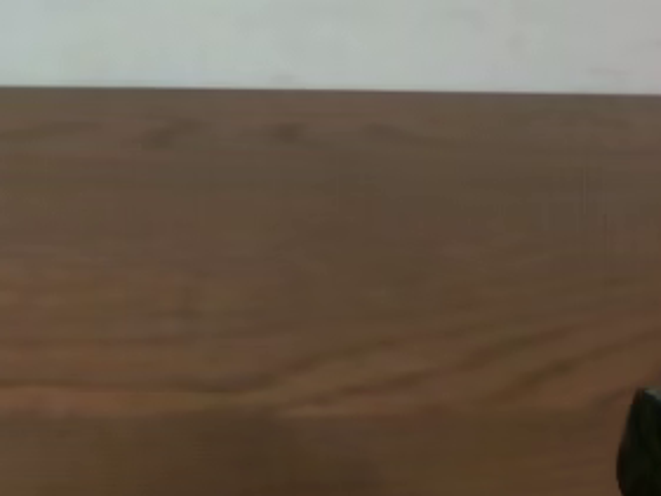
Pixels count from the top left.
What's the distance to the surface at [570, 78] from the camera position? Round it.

65 cm

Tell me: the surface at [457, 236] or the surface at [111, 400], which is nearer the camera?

the surface at [111, 400]

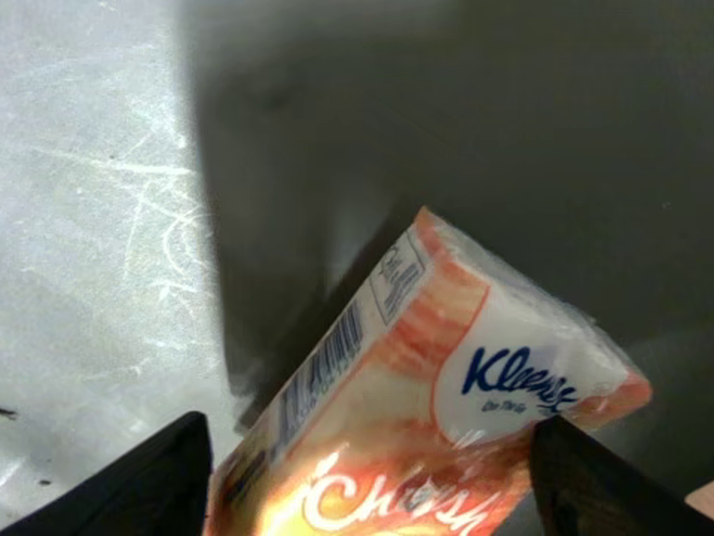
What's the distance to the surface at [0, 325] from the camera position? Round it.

9 cm

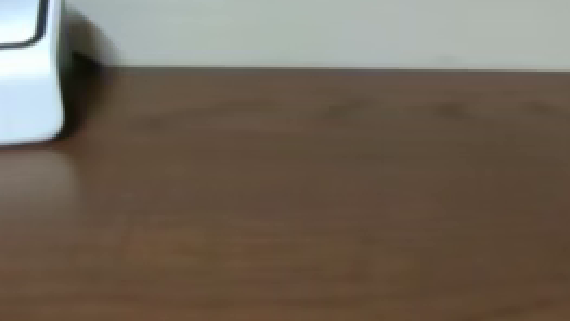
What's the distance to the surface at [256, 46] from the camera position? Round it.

61 cm

